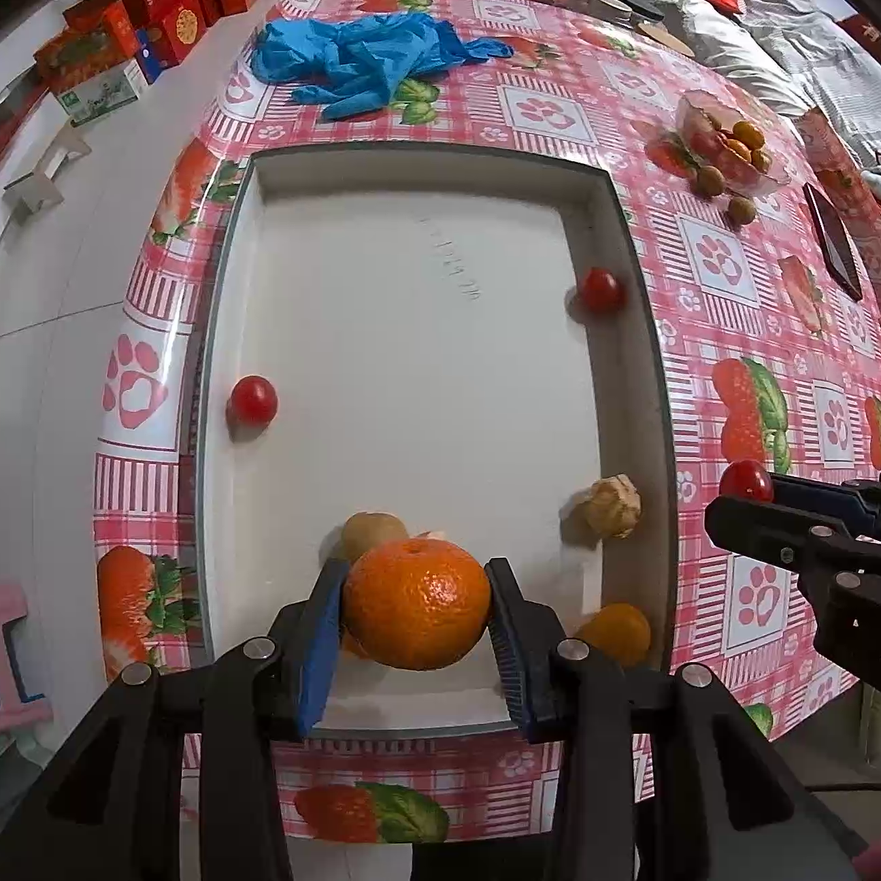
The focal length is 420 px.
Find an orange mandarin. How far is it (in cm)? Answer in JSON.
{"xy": [416, 601], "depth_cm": 9.6}
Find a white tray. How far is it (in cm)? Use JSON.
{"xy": [413, 154], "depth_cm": 19.1}
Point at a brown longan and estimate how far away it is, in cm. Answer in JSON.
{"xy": [372, 531], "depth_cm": 17.0}
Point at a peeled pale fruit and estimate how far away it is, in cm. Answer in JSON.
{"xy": [613, 505], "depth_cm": 17.7}
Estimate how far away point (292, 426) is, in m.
0.195
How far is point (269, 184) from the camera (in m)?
0.200
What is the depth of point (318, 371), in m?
0.199
